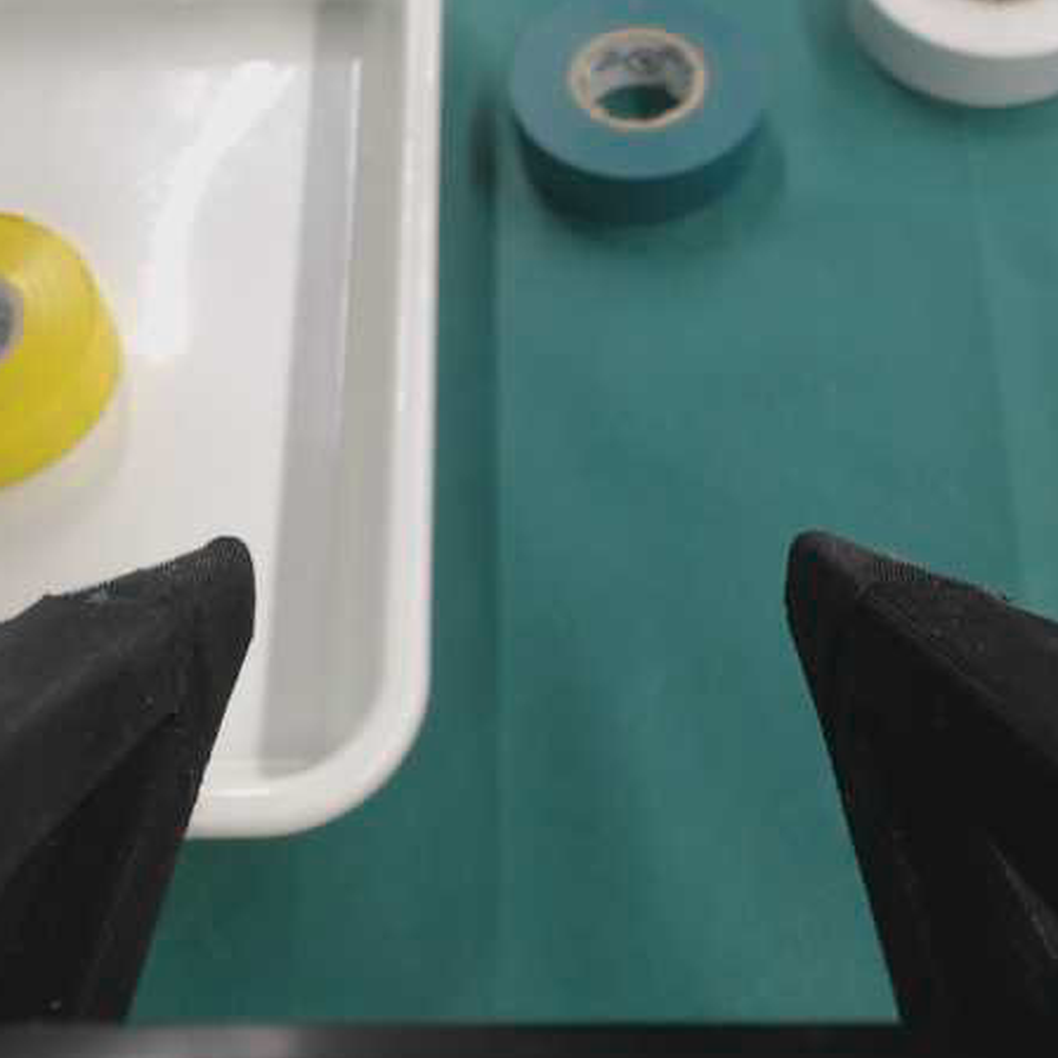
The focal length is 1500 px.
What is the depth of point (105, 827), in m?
0.14
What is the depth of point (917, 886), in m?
0.13
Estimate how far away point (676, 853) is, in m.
0.33
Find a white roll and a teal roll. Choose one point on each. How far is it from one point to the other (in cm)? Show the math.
White roll: pixel (969, 29), depth ≈ 41.3 cm
Teal roll: pixel (638, 100), depth ≈ 42.4 cm
Gap across the image ≈ 9.2 cm
Depth gap = 42.4 − 41.3 = 1.1 cm
Distance = √(gap across the image² + depth gap²) = √(9.2² + 1.1²) = 9.3 cm
